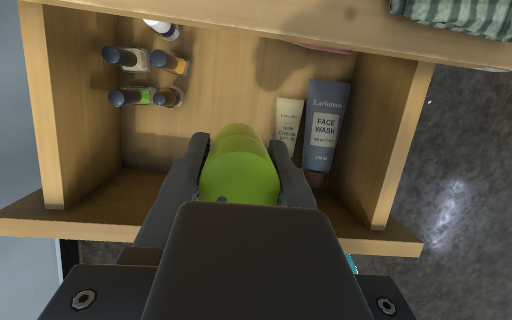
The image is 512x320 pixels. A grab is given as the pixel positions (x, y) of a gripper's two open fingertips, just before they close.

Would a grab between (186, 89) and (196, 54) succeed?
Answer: No

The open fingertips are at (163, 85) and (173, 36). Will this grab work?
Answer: Yes

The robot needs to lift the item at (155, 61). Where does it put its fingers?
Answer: [[164, 79], [176, 44]]

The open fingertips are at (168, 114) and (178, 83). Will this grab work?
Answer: Yes

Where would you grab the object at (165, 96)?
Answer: [[166, 80], [175, 114]]

